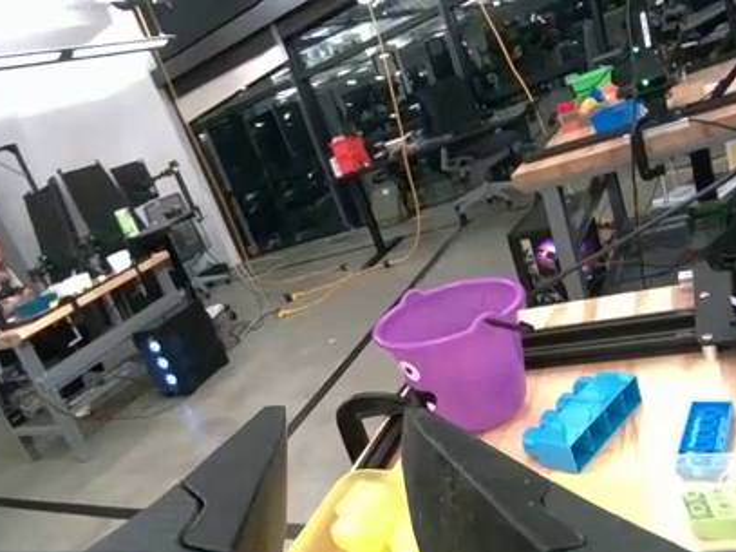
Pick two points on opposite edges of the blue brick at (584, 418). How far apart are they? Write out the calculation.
True size ≈ 5.9 cm
Edge pixels: (562, 396), (607, 441)
Apparent size = √((607 − 562)² + (441 − 396)²) = 64 px
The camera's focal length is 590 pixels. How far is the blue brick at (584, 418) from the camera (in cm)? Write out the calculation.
Distance = focal length × true size / apparent size = 590 × 5.9 / 64 = 54.4 cm
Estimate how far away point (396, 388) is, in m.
2.793
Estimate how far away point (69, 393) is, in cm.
420.4
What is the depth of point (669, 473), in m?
0.487
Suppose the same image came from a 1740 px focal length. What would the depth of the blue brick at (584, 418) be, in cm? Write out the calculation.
Distance = focal length × true size / apparent size = 1740 × 5.9 / 64 = 160.4 cm
